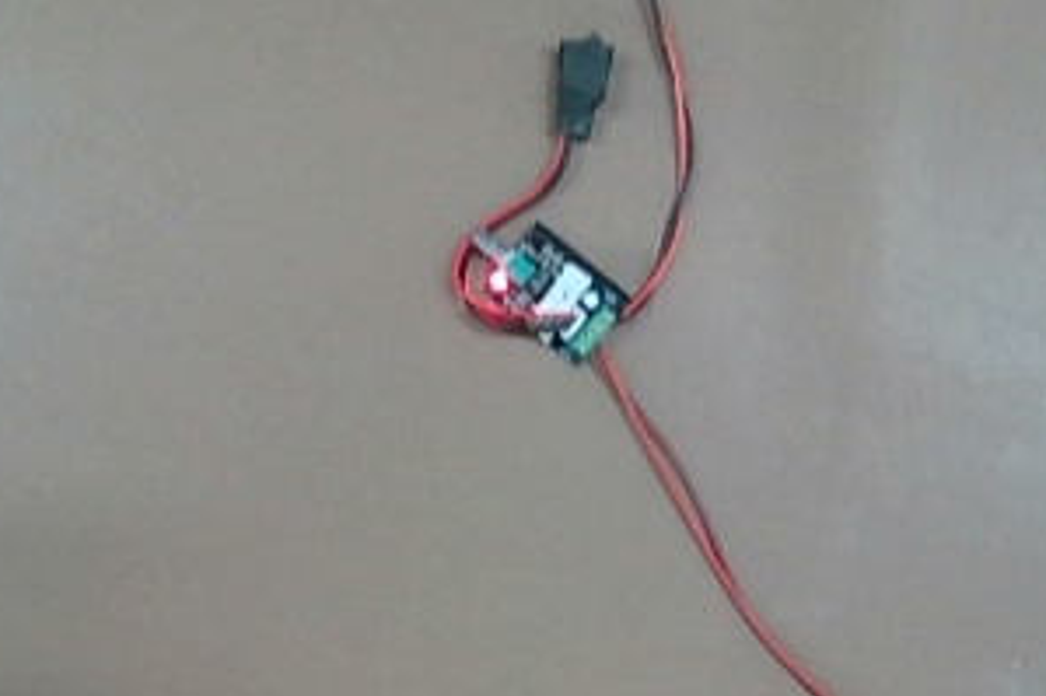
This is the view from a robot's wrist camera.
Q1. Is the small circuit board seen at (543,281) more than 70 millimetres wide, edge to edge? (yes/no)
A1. No

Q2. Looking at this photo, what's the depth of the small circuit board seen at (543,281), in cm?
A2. 53.4 centimetres

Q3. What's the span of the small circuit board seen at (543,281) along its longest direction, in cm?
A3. 5.2 centimetres

